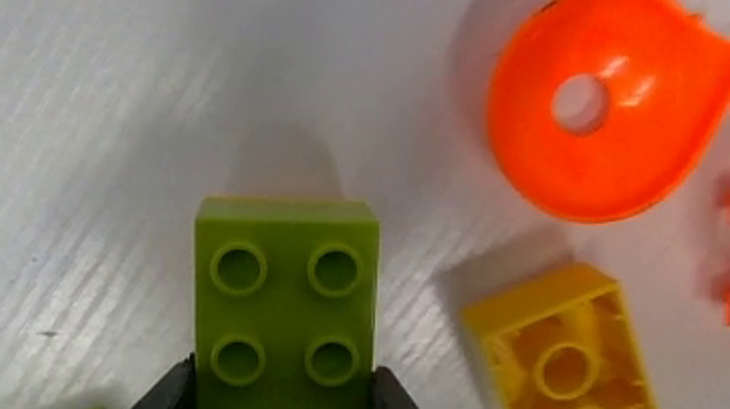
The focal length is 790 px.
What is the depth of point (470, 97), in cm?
17.1
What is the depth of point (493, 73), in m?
0.170
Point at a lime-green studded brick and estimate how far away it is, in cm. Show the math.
Pixel: (285, 291)
Edges: (198, 371), (370, 371)
Size in pixels = 370 - 198 = 172 px
True size ≈ 3.0 cm
Distance = focal length × true size / size in pixels = 790 × 3.0 / 172 = 13.8 cm
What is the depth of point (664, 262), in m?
0.185
